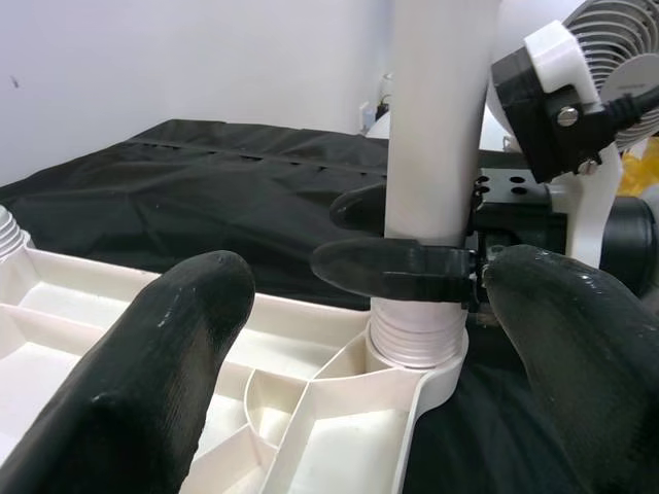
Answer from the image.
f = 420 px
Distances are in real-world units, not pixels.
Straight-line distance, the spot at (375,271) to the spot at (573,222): 8.3cm.
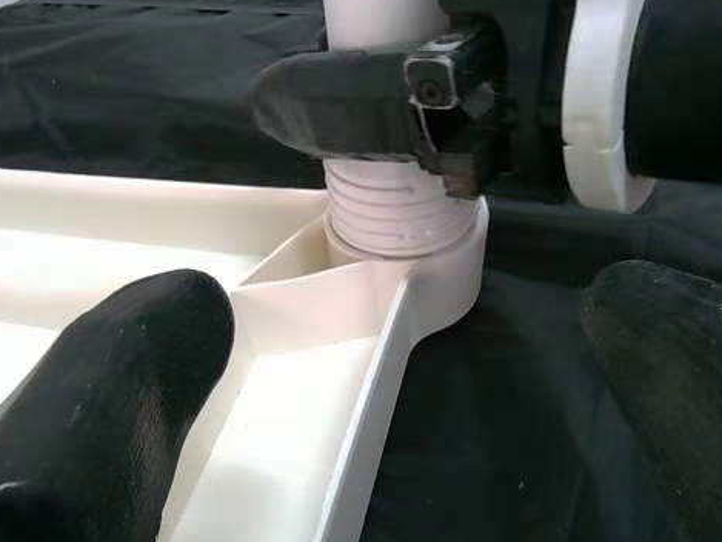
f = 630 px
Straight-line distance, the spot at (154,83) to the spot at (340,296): 21.9cm.
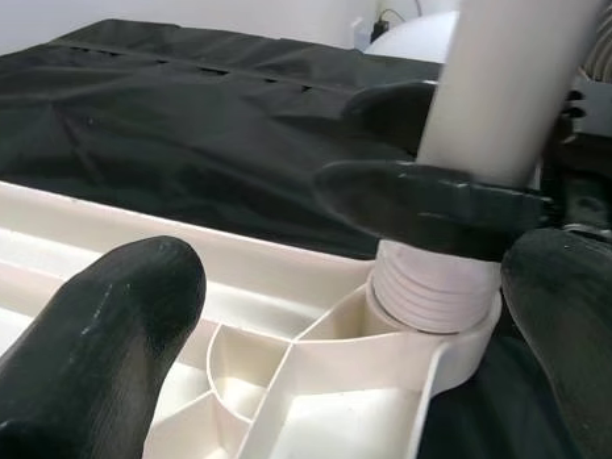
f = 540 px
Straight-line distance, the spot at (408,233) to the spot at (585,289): 10.4cm.
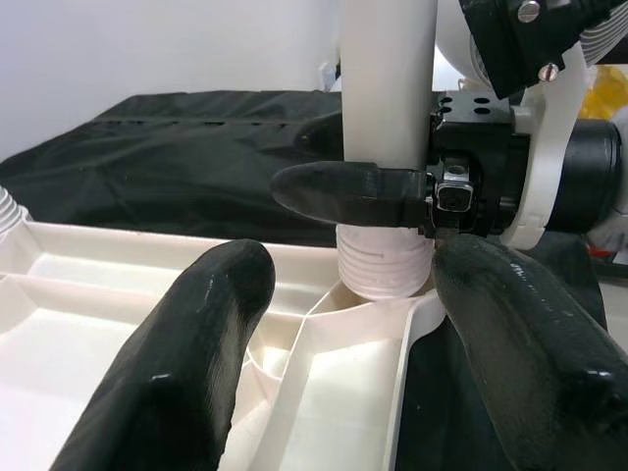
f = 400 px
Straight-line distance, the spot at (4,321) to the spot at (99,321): 6.2cm.
